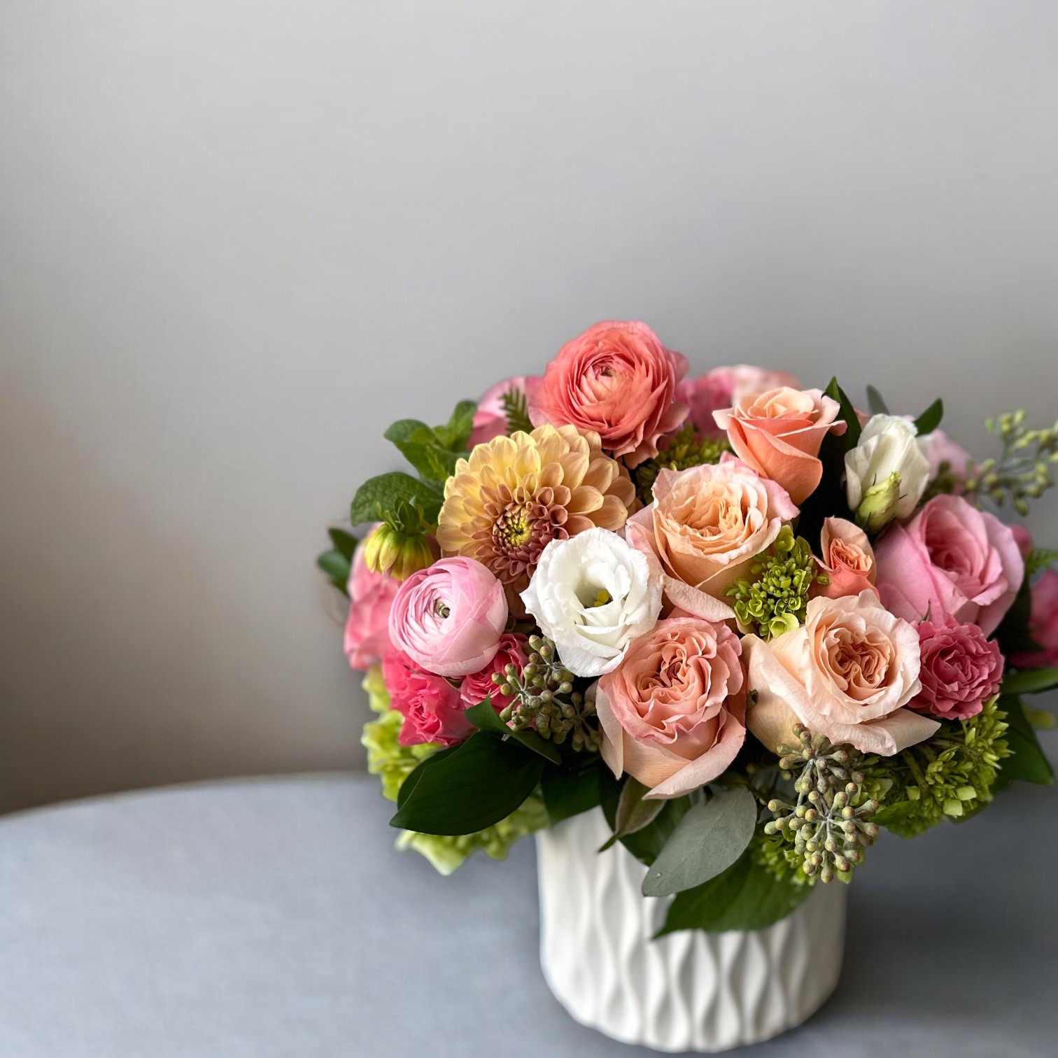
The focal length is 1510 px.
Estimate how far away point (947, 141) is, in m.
0.733
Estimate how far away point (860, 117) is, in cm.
73.2
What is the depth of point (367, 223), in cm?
76.3
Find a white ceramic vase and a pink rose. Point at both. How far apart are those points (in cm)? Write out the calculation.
White ceramic vase: pixel (674, 963), depth: about 64.3 cm
Pink rose: pixel (839, 678), depth: about 53.8 cm
Gap in the image plane: about 14.0 cm
Depth gap = 64.3 - 53.8 = 10.5 cm
Distance = sqrt(gap in the image plane^2 + depth gap^2) = sqrt(14.0^2 + 10.5^2) = 17.5 cm
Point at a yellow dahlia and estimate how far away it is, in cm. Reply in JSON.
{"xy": [530, 500], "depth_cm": 58.4}
